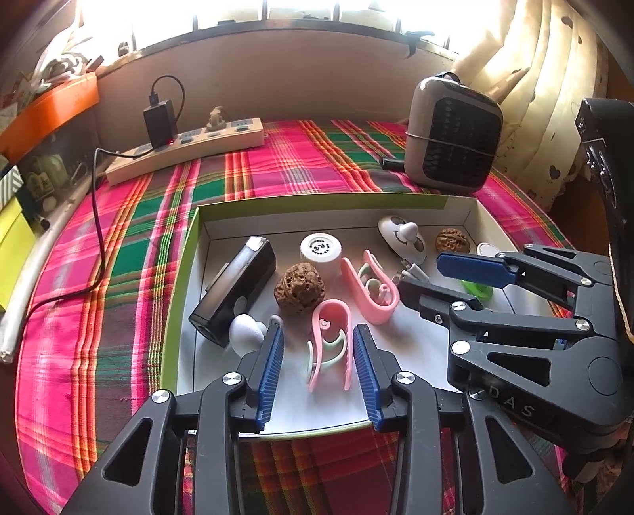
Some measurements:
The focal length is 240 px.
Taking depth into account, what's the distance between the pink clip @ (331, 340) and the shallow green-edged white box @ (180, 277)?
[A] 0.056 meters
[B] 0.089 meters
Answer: B
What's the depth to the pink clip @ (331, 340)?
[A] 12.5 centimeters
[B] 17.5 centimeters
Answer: A
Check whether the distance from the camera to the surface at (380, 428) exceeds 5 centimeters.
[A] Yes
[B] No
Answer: A
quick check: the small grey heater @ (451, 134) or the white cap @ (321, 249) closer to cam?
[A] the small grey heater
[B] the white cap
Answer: B
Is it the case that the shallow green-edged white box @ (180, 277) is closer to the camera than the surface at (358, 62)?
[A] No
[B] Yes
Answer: B
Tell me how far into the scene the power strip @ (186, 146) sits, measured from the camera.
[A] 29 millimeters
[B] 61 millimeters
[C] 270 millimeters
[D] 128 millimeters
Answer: C
